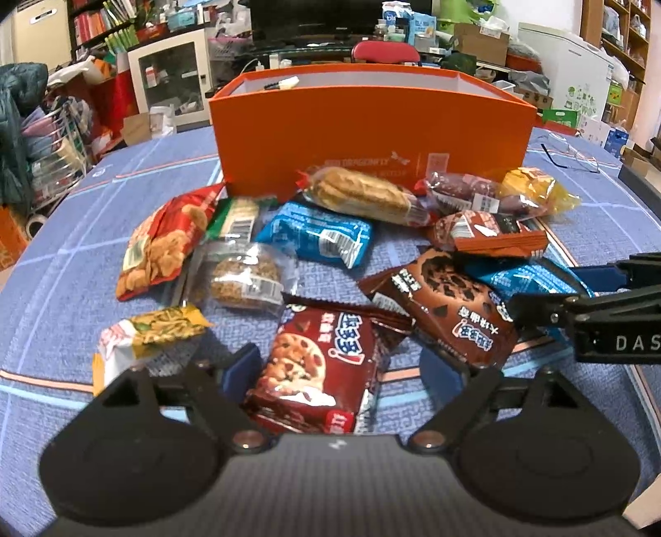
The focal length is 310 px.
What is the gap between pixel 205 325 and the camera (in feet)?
0.54

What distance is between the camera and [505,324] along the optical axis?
0.16 meters

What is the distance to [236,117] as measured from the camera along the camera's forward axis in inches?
7.94

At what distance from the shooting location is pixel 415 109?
213mm

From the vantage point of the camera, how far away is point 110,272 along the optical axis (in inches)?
8.31

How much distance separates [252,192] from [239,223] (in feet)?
0.15

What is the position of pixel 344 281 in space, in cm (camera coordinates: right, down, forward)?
(0.2, 0.5, 20.2)

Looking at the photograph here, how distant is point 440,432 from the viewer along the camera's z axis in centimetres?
6.2

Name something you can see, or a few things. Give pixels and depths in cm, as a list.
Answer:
- red chocolate-chip cookie packet (318, 367): 13.0 cm
- open orange box (372, 123): 22.0 cm
- brown cookie packet (450, 305): 16.1 cm
- blue packet (525, 276): 15.8 cm

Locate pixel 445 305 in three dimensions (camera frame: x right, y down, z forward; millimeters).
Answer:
(57, 17, 161)

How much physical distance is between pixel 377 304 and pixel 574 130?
76.14 inches

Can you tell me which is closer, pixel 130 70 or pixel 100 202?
pixel 100 202

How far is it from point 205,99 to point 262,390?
1.69 metres

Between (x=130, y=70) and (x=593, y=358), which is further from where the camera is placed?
(x=130, y=70)

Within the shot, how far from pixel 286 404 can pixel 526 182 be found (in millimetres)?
249

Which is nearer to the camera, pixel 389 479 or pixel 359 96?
pixel 389 479

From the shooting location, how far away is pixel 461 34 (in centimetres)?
122.4

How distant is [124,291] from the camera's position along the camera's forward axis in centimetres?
18.6
